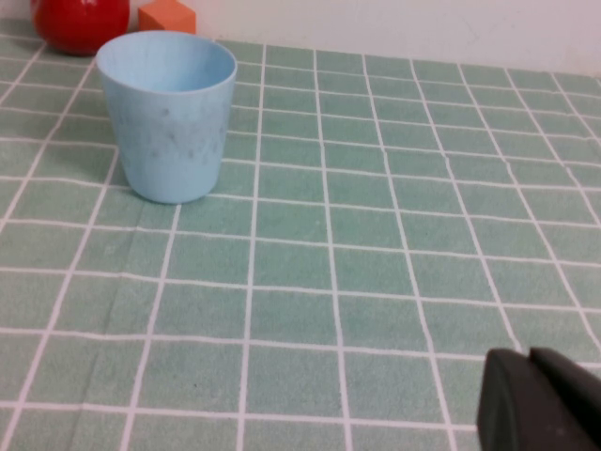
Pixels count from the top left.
Question: Looking at the cup, how wide is it, in centimetres?
Answer: Approximately 7.1 cm.

Question: Check the length of the cup. I need it in centimetres.
Answer: Approximately 10.6 cm.

Question: How far into the scene is the cup, counting from the camera, in centimetres?
Answer: Approximately 31.5 cm.

